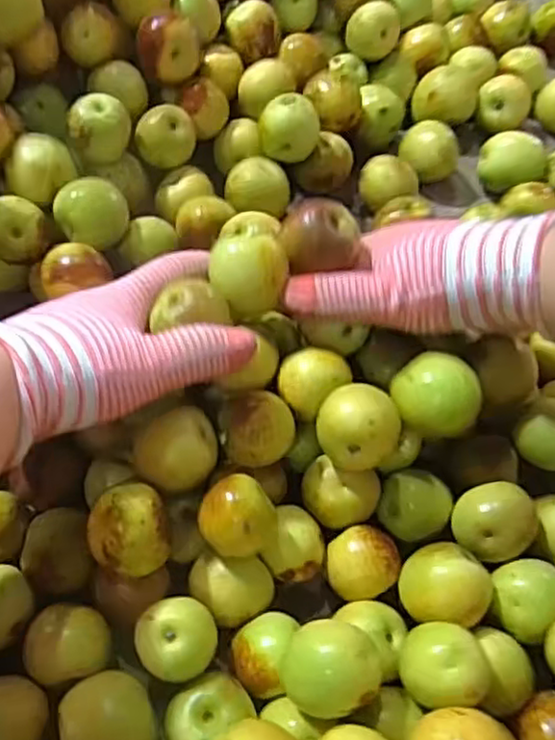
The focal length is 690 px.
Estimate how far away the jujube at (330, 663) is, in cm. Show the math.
Edge pixels: (278, 669), (382, 669)
Real size ~ 4.6 cm
Size in pixels = 382 - 278 = 104 px
Distance = focal length * real size / size in pixels = 690 * 4.6 / 104 = 30.5 cm
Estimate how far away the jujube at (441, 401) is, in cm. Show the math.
Edge pixels: (389, 395), (482, 396)
Real size ~ 4.8 cm
Size in pixels = sqrt((482 - 389)**2 + (396 - 395)**2) = 93 px
Distance = focal length * real size / size in pixels = 690 * 4.8 / 93 = 35.6 cm
